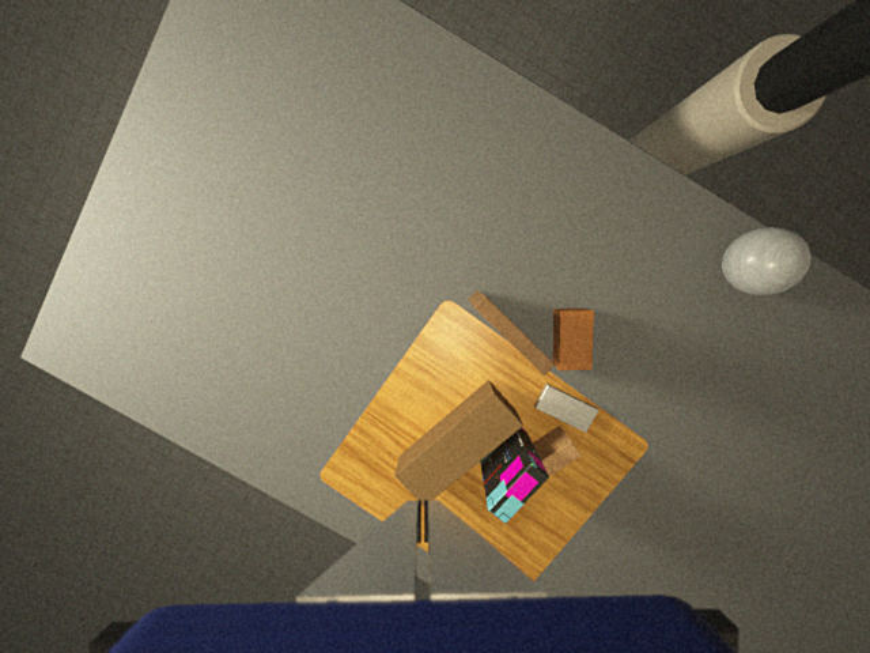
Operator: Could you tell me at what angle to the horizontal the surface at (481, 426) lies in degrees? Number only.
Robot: 0
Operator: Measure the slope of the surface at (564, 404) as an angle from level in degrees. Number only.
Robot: 1
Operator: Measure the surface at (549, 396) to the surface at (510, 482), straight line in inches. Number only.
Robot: 5
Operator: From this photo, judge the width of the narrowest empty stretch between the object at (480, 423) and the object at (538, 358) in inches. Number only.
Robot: 2
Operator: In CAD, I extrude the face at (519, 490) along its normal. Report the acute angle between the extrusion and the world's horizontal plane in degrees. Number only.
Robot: 89
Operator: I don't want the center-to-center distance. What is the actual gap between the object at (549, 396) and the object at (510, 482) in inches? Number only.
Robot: 1
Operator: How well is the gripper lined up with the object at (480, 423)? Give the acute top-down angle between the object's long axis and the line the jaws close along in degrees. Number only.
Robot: 42
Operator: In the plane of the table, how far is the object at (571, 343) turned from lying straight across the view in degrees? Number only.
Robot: 88
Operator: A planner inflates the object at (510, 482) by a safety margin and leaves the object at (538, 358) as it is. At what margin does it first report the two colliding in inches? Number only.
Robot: 3
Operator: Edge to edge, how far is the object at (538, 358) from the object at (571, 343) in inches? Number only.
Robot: 1
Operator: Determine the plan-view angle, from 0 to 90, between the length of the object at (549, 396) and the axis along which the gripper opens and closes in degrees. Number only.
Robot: 26
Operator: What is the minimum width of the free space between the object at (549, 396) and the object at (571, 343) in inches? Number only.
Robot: 1
